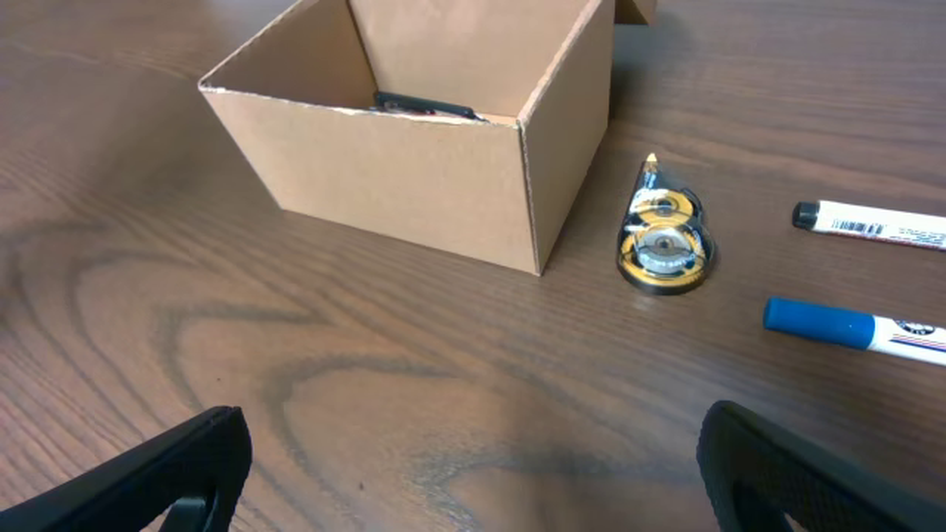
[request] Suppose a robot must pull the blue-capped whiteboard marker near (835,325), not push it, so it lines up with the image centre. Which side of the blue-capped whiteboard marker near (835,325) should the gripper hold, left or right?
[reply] left
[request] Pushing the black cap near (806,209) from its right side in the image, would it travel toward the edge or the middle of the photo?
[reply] the middle
